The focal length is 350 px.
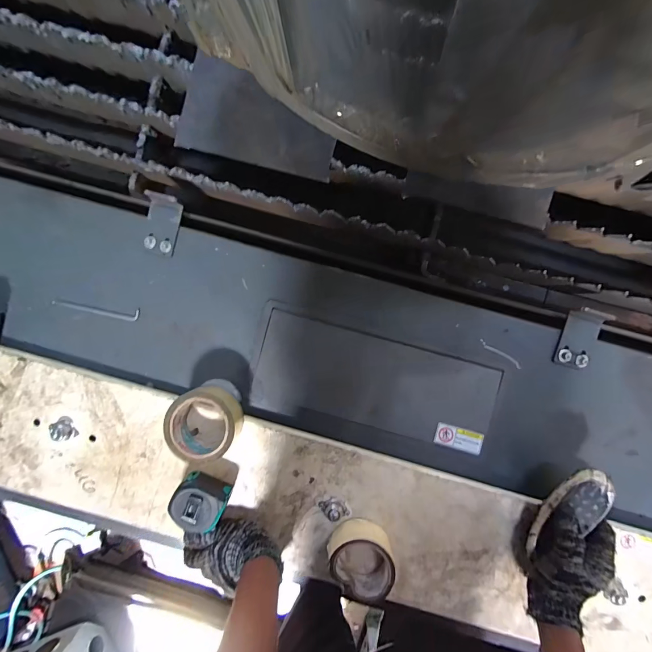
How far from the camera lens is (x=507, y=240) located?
0.751 meters

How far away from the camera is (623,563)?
513 millimetres

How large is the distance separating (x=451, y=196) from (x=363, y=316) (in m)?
0.218

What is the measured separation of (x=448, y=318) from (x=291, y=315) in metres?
0.242

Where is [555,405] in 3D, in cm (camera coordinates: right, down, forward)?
(34.7, 12.0, 52.8)

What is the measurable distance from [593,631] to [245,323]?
68.8 cm

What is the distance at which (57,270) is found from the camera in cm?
56.2

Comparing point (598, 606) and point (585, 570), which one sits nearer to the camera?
point (585, 570)

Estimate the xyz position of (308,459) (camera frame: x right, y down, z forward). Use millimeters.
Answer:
(-27, 201, 527)

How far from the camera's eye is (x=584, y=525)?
1.507 feet

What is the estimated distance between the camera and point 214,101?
1.657 ft

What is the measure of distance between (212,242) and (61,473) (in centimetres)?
42.4

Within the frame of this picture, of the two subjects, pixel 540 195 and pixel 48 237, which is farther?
pixel 48 237

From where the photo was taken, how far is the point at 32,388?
1.782 ft

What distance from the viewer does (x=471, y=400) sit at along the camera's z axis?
20.99 inches

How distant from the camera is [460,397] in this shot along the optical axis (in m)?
0.534

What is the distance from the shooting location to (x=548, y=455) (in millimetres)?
530

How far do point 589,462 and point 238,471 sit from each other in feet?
1.748

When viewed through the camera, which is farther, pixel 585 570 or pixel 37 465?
pixel 37 465

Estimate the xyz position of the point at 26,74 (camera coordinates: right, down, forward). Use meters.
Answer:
(-0.457, -0.385, 0.535)

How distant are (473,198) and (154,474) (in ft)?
2.093
